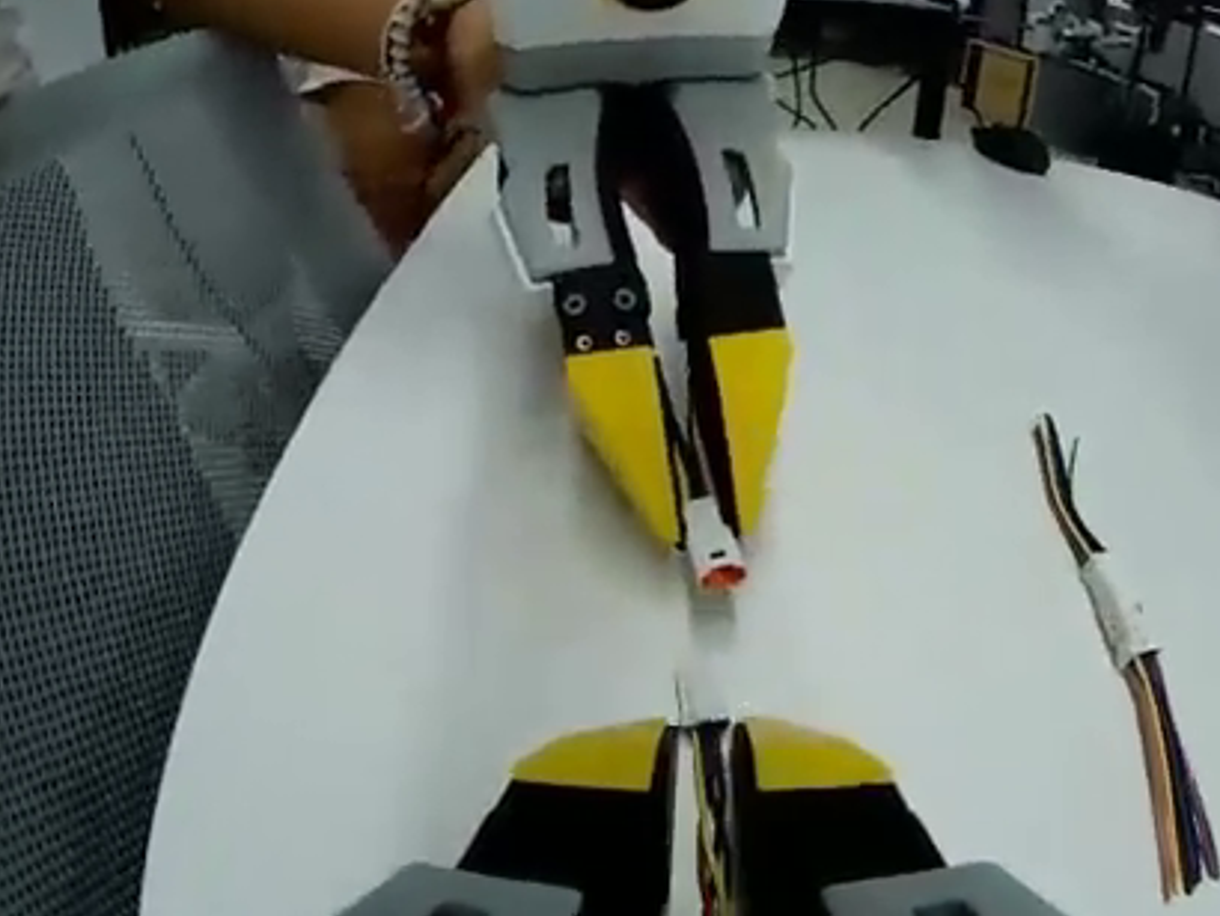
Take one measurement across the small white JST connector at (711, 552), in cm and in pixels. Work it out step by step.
Actual span ≈ 2.2 cm
Edges: (688, 506), (729, 588)
Span in pixels = √((729 − 688)² + (588 − 506)²) = 92 px
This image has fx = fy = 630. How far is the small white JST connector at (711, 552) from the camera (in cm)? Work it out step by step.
Distance = focal length × actual span ÷ span in pixels = 630 × 2.2 ÷ 92 = 15.1 cm
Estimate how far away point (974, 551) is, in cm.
16.7
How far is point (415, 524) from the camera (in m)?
0.174
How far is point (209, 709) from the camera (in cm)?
12.2
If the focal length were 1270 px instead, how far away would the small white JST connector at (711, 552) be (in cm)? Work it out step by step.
Distance = focal length × actual span ÷ span in pixels = 1270 × 2.2 ÷ 92 = 30.4 cm
